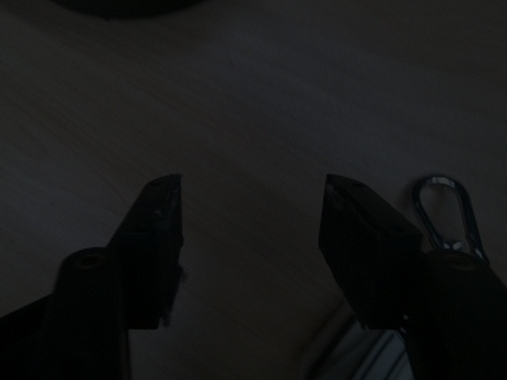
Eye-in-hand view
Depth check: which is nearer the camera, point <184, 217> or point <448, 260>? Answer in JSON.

{"estimate": "point <448, 260>"}

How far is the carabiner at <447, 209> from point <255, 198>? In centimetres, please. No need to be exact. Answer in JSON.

{"estimate_cm": 8}

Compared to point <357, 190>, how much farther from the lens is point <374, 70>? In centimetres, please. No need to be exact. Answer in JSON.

{"estimate_cm": 6}

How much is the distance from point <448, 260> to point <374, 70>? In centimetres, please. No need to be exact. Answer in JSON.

{"estimate_cm": 11}

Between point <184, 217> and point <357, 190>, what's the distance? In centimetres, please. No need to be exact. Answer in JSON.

{"estimate_cm": 8}

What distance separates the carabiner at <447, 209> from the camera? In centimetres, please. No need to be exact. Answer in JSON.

{"estimate_cm": 16}

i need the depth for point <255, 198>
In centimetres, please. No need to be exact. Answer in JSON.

{"estimate_cm": 15}

